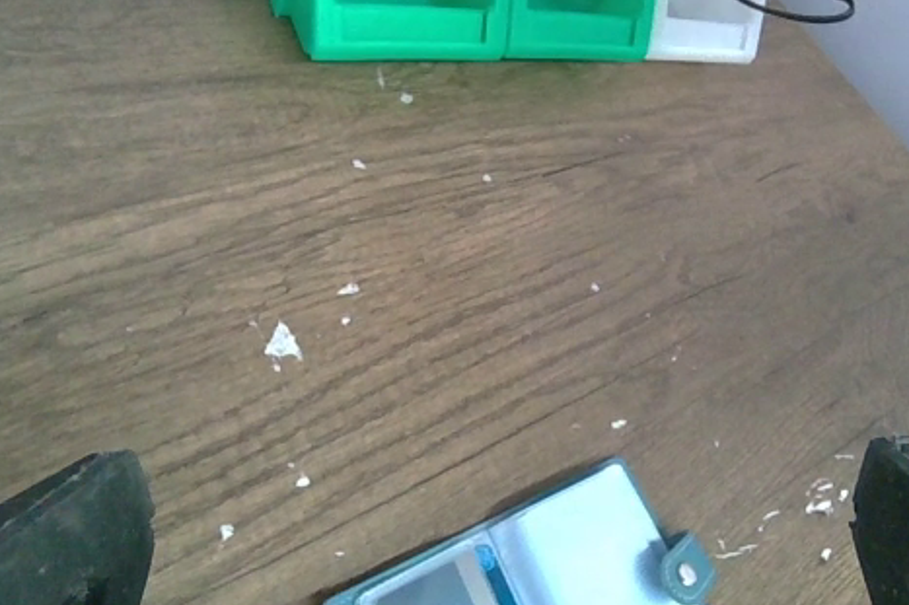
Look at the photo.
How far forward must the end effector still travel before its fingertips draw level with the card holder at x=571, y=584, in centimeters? around 14.4 cm
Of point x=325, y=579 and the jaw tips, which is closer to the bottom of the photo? point x=325, y=579
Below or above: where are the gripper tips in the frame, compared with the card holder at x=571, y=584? above
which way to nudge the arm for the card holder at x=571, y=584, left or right right
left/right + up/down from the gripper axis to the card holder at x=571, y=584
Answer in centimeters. right by 2.9 cm and down by 19.3 cm
